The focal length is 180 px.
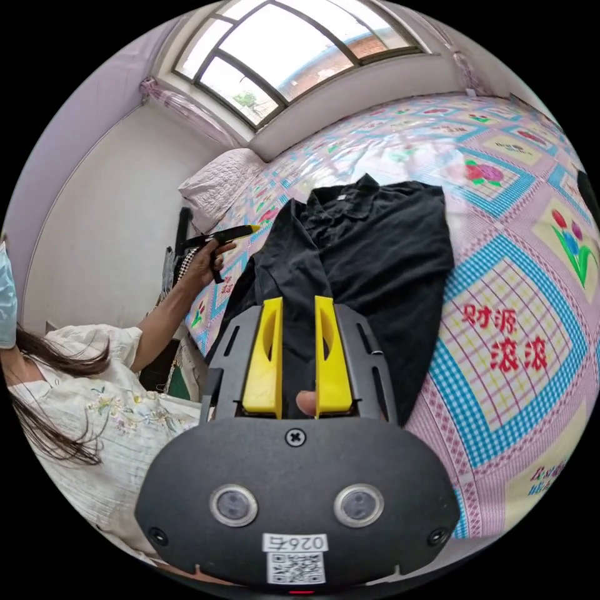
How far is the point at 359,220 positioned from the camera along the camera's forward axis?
385mm

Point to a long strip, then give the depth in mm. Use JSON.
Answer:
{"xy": [294, 263], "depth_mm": 432}

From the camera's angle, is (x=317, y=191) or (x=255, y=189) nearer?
(x=317, y=191)

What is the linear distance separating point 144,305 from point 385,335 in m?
2.740

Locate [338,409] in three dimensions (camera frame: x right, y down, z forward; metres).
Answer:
(0.015, 0.040, 0.061)

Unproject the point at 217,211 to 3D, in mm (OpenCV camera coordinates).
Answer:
(-935, -1081, 1738)

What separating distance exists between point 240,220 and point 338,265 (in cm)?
108.3

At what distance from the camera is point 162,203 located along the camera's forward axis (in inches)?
63.05

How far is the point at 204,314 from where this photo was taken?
2.662 feet

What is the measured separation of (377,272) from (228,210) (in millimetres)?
2048

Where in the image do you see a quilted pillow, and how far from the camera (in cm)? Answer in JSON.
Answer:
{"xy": [218, 182], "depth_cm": 161.2}

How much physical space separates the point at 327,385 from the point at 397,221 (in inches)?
13.91

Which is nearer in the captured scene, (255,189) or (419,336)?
(419,336)

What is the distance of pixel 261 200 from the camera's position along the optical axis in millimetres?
1073

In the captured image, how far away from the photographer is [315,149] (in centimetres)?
97.2

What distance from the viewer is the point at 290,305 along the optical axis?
1.240ft

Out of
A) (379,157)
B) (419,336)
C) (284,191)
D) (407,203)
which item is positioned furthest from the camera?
(284,191)

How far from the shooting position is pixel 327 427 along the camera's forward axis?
0.156 feet

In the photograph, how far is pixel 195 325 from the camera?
0.833m

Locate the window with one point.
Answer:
(294, 49)
